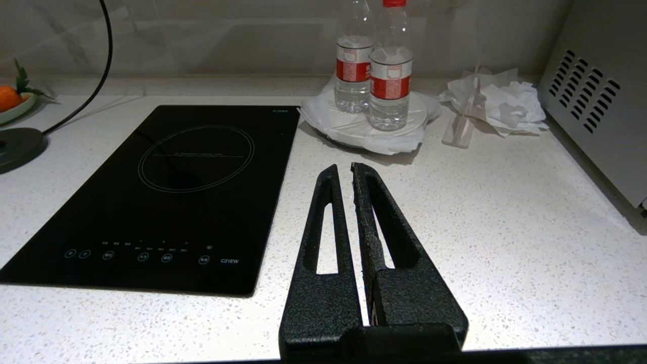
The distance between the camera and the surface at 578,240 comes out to 0.403m.
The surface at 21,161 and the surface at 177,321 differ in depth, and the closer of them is the surface at 177,321.
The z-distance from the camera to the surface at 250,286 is 0.362m.
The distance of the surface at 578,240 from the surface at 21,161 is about 0.847m.
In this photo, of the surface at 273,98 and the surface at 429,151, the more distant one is the surface at 273,98.
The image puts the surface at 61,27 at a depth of 0.664m.
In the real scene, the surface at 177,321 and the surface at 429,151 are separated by 0.438m, point to point.
